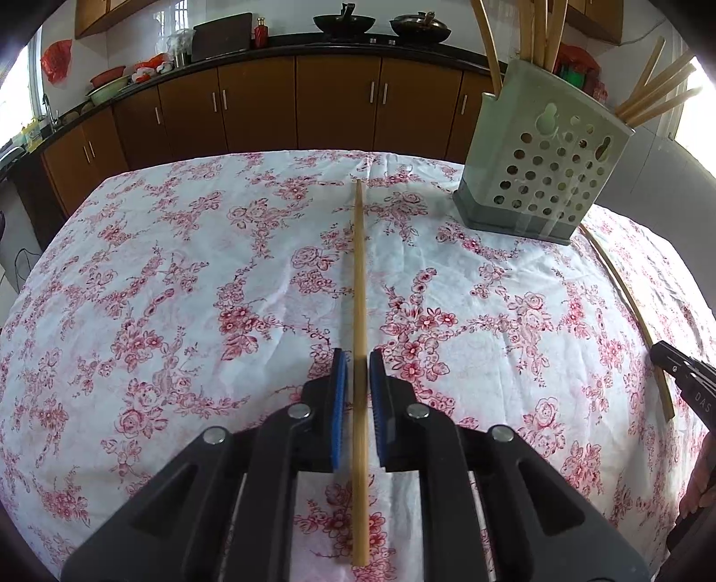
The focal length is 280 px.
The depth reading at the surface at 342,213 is 20.8 cm.
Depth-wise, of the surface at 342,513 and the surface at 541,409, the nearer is the surface at 342,513.
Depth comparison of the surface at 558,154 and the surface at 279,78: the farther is the surface at 279,78.
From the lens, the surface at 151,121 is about 96.9 cm away.
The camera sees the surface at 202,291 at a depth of 15.2 cm.
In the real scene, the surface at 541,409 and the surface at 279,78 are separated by 139.9 cm, point to point.
